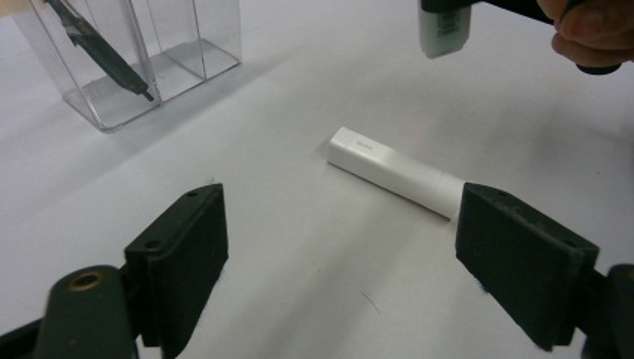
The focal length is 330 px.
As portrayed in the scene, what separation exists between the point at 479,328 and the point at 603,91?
30.7cm

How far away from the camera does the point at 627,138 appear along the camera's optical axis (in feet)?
0.91

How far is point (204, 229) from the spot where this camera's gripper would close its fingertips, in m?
0.05

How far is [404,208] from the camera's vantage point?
20.3cm

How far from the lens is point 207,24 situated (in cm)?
22.7

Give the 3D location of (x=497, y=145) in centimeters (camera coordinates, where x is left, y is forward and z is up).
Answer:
(-14.1, 25.3, 2.7)

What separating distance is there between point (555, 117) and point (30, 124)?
0.41 meters

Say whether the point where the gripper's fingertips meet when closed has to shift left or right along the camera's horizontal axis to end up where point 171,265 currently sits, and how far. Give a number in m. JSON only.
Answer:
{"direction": "left", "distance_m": 0.039}

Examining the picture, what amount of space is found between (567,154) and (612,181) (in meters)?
0.03

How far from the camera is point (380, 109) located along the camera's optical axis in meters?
0.26

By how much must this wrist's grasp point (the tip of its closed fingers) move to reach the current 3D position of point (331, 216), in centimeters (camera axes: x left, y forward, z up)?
(0.1, 8.0, -1.4)

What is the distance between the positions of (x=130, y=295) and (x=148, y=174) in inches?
5.97

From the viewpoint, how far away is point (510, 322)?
16.5 centimetres

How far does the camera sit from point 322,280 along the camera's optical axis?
168 millimetres

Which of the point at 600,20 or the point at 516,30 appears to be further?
the point at 516,30

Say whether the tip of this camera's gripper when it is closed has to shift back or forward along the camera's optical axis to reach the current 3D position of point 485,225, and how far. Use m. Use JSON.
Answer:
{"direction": "back", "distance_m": 0.027}

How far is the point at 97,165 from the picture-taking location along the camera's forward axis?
0.645ft

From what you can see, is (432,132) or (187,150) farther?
(432,132)

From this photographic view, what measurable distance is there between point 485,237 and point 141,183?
184 mm

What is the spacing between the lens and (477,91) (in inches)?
11.68

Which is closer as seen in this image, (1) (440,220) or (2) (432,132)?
(1) (440,220)

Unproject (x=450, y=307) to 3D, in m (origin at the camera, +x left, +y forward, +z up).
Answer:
(-0.069, 0.167, -0.066)

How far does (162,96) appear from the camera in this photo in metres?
0.23

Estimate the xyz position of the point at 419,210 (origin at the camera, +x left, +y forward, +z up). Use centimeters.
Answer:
(-6.4, 20.4, -1.9)

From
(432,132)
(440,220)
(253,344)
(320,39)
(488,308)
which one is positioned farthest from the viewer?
(320,39)

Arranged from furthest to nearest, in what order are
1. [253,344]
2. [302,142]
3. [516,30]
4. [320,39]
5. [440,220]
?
[516,30]
[320,39]
[302,142]
[440,220]
[253,344]

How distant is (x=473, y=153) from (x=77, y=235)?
0.849 feet
